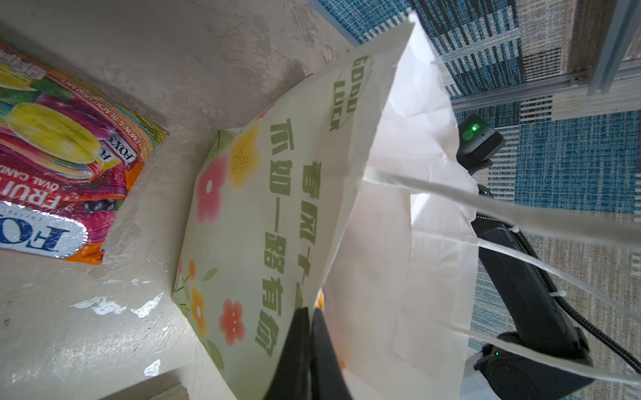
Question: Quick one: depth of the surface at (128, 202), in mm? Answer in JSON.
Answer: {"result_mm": 237}

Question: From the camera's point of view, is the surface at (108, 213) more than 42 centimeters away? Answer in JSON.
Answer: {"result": false}

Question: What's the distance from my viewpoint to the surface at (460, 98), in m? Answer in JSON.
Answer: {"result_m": 0.720}

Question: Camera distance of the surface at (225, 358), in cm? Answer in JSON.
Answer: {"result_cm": 14.5}

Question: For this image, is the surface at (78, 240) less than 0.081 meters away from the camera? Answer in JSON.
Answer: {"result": false}

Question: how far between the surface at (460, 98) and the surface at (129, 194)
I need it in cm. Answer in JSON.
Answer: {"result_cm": 88.3}

